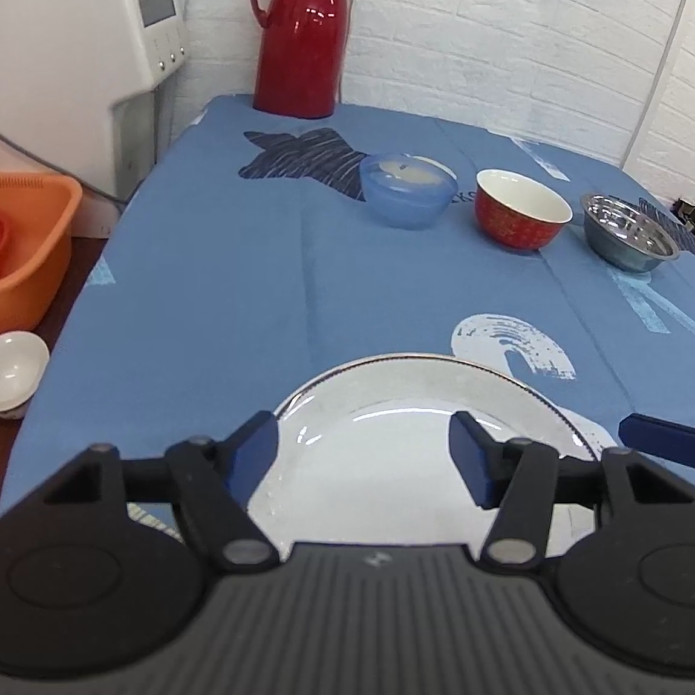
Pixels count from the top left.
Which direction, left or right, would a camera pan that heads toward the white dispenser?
left
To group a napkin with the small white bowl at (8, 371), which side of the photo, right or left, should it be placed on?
left
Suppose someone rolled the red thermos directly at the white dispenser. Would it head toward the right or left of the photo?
left
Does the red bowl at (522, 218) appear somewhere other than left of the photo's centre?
yes
